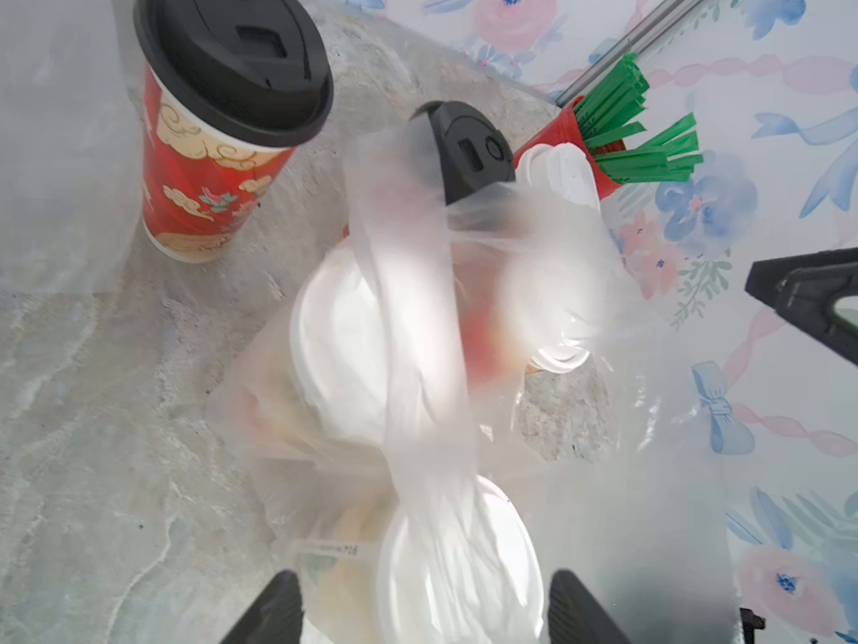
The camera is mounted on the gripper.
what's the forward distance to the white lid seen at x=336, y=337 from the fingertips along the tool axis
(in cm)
10.4 centimetres
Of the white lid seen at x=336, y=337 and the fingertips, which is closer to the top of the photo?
The white lid seen at x=336, y=337
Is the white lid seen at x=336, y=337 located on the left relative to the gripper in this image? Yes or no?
Yes
